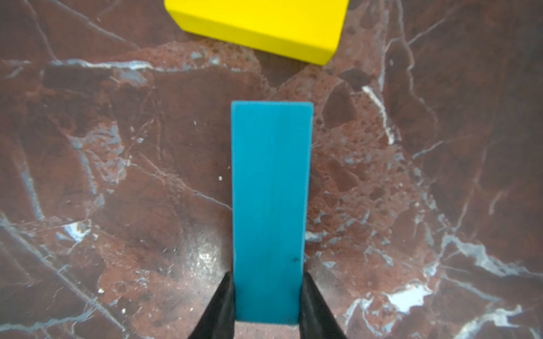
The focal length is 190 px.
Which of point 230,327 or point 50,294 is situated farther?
point 50,294

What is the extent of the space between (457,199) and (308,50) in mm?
95

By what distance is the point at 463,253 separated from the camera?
95mm

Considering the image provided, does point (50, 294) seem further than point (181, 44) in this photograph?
Yes

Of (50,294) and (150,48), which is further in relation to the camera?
(50,294)

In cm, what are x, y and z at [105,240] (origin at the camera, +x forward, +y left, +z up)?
(9.6, 8.1, -3.4)

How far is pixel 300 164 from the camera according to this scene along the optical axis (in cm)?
7.1

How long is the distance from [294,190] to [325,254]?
0.044 metres

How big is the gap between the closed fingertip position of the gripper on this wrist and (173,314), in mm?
57

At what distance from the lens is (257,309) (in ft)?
0.276

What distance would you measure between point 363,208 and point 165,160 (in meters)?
0.096

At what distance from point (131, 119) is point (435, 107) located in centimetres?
13.4

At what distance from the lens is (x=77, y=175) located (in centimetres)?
9.0

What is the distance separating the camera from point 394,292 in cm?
10.0

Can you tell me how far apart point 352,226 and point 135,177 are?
0.107 meters

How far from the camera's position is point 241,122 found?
2.73 inches

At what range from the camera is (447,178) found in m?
0.089

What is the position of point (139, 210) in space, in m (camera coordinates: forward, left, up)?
(0.093, 0.062, -0.019)

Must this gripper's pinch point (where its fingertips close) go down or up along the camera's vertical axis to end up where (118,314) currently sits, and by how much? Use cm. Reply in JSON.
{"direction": "down", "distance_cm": 2.3}

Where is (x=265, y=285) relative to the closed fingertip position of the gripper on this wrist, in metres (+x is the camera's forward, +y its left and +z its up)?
(-0.013, 0.001, 0.004)

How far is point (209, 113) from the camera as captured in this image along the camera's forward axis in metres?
0.084

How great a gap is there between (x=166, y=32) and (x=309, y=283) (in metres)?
0.116

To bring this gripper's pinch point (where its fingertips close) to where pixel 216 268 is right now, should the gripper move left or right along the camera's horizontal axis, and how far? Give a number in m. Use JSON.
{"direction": "left", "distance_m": 0.026}

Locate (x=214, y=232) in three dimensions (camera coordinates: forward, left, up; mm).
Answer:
(94, 26, -29)

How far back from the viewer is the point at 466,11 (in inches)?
3.00
